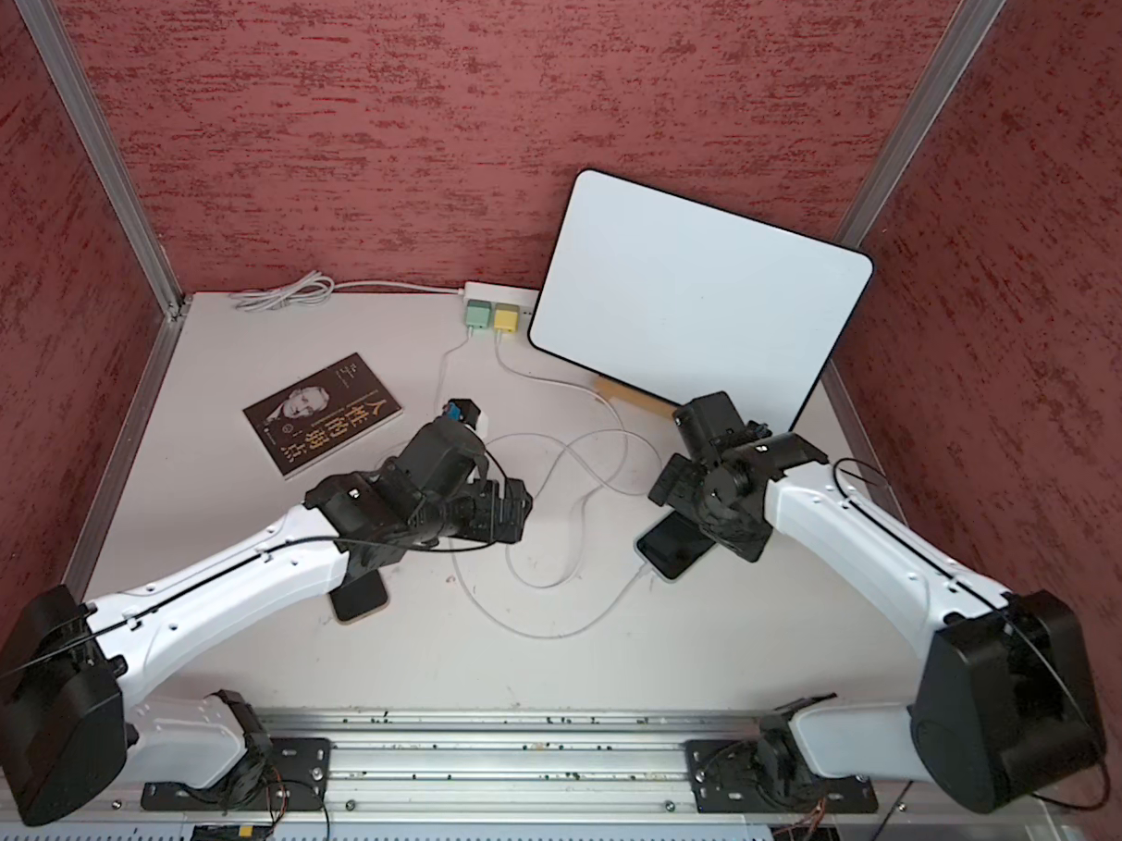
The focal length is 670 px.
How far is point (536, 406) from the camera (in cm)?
110.8
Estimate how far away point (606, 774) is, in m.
0.765
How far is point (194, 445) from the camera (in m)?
1.035
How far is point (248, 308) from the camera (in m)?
1.190
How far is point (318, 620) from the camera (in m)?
0.862
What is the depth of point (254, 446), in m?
1.031
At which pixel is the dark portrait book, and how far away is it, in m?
(302, 420), 1.046 m
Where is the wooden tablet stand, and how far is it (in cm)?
(623, 395), 105.5 cm
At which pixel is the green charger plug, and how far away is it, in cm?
(478, 312), 118.2 cm
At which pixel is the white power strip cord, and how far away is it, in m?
(310, 290), 1.219 m
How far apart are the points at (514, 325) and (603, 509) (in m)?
0.357
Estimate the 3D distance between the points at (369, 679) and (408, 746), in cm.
8.7
